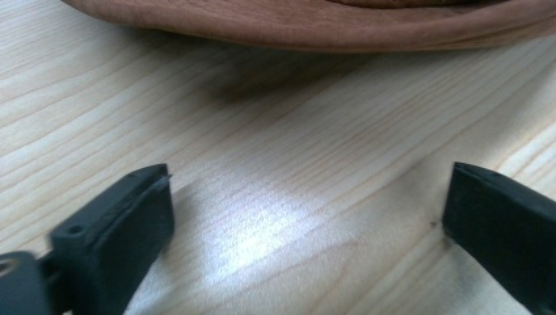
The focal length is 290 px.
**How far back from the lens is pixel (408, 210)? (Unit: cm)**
Looks like 10.5 cm.

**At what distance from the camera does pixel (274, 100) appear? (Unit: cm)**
Depth: 12.6 cm.

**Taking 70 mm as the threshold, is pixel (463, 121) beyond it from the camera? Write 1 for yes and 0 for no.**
1

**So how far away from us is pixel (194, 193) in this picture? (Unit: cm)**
Approximately 10.9 cm.

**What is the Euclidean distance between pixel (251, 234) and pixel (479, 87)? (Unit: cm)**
Just about 11.8 cm.

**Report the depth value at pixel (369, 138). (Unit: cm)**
Around 11.7 cm.

